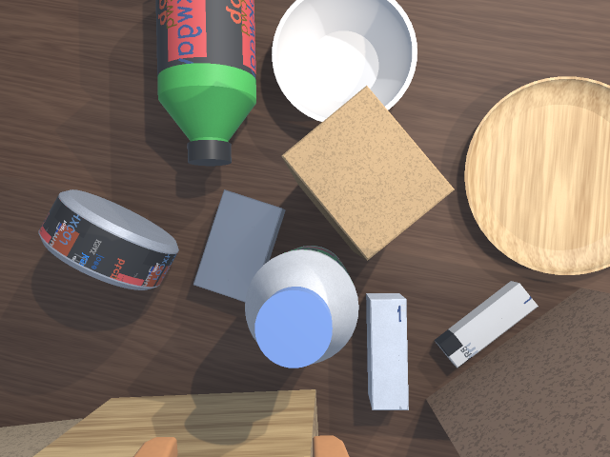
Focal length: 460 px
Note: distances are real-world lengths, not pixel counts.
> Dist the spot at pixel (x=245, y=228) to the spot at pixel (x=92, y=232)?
10.0 centimeters.
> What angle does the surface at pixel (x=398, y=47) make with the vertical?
40°.
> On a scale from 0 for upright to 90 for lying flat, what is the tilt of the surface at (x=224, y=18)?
56°.
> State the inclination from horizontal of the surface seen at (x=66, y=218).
21°.
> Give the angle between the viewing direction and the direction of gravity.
3°.
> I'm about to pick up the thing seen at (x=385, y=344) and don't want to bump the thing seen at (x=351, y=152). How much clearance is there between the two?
3.3 centimeters.
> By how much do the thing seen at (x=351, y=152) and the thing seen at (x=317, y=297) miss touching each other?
1.2 centimeters.
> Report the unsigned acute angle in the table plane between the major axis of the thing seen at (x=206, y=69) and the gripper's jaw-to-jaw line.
89°.
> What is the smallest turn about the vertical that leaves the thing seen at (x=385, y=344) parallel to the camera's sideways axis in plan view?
89°.
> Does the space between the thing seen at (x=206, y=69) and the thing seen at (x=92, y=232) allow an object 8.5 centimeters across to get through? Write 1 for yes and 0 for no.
0
